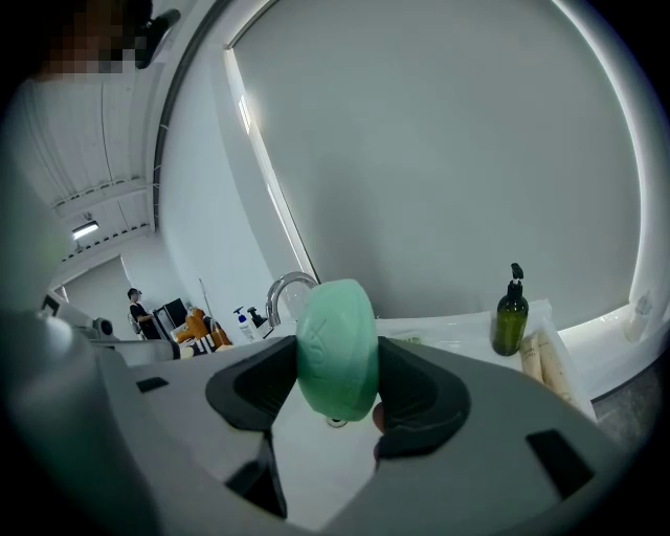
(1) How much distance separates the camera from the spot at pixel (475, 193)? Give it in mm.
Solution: 333 mm
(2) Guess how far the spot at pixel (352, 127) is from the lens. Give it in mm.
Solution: 416 mm
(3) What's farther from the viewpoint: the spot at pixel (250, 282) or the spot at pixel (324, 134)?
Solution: the spot at pixel (250, 282)
